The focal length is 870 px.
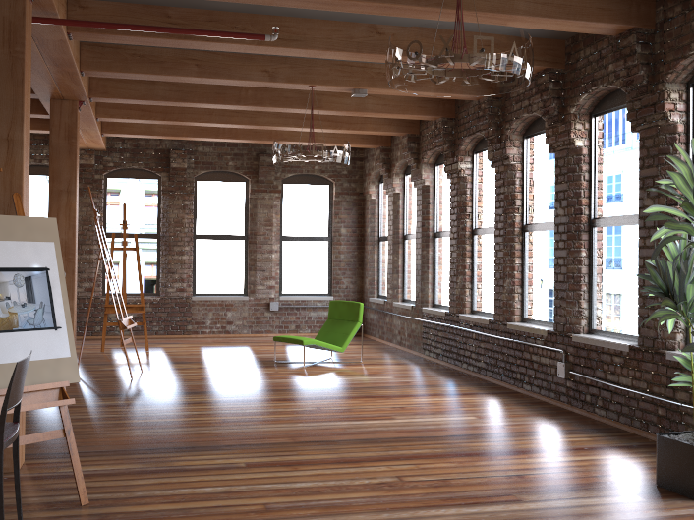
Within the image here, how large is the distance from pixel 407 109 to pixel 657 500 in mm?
6677

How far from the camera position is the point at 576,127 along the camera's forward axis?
783 centimetres

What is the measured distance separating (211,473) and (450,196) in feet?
20.9

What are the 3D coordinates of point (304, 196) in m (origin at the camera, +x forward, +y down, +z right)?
(15.46, -1.13, -0.75)

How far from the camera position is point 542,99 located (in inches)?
317

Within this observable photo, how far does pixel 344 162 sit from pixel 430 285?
3.80 metres

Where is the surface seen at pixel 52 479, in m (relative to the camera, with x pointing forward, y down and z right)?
(5.34, 1.32, -1.77)

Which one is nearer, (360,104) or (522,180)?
(522,180)

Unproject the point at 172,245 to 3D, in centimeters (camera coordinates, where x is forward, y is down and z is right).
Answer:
(1477, -25, -293)

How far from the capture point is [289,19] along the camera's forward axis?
24.1 ft

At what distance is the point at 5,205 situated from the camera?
5.48 metres

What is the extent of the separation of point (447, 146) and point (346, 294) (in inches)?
207

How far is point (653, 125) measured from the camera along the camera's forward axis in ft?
21.6

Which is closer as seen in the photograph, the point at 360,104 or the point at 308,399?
the point at 308,399

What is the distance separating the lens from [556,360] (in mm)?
8133

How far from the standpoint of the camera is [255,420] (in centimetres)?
729

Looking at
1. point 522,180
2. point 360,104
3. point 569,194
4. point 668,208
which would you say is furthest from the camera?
point 360,104

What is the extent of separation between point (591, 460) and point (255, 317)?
9.79 m

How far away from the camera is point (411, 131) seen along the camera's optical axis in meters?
12.2

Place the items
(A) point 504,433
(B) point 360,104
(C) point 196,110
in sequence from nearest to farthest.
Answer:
1. (A) point 504,433
2. (B) point 360,104
3. (C) point 196,110

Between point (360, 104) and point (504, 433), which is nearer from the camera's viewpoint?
point (504, 433)

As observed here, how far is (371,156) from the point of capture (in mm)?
14874

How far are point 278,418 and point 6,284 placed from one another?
3176 mm
